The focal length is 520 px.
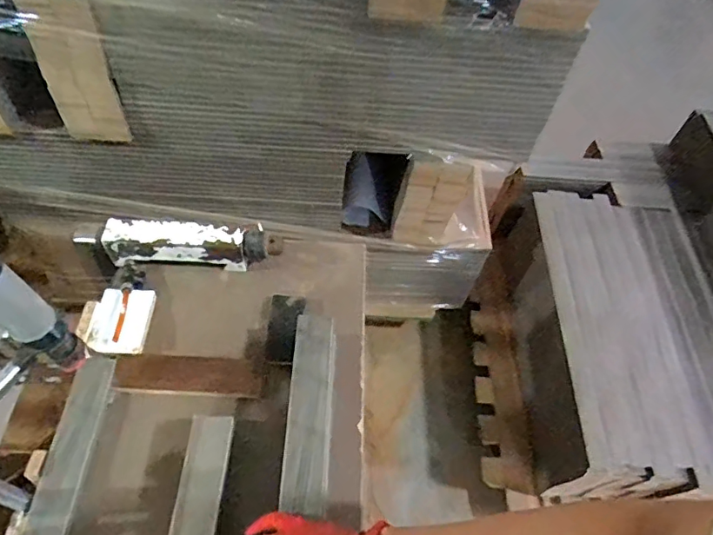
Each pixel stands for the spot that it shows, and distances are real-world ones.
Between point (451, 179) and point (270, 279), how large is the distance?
549mm

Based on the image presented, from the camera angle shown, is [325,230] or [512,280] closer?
[325,230]

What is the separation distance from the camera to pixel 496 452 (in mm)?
1418

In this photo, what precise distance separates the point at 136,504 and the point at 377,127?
0.847 m

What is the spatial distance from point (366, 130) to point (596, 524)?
0.909m

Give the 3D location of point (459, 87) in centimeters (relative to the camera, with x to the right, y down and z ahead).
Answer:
(21.3, -37.4, 107.8)

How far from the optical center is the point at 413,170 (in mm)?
1193

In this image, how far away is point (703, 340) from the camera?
1.409m

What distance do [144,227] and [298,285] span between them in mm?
245

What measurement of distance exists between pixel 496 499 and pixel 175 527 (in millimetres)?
1088

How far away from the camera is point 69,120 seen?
106.6 cm

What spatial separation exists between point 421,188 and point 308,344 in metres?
0.658

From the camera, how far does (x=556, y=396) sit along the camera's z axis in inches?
53.69

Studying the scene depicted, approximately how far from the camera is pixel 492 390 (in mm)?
1489

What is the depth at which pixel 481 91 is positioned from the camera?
42.37 inches

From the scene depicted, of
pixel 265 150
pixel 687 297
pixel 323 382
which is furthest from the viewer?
pixel 687 297

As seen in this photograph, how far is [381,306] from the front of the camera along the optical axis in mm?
1642

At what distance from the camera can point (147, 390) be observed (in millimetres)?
689

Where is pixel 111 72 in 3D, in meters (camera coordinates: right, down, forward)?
(-0.475, -0.379, 1.009)

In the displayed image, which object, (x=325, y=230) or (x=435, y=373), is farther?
(x=435, y=373)

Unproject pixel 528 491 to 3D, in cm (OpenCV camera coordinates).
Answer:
(45.0, 58.7, 136.5)

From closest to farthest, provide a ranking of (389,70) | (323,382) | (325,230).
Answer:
(323,382) → (389,70) → (325,230)
